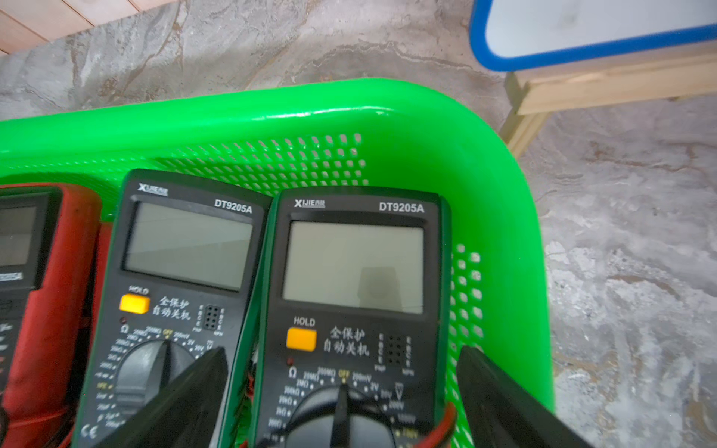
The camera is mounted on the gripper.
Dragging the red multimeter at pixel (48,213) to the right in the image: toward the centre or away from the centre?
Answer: Toward the centre.
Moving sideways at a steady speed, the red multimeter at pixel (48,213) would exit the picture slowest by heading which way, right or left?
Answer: Right.
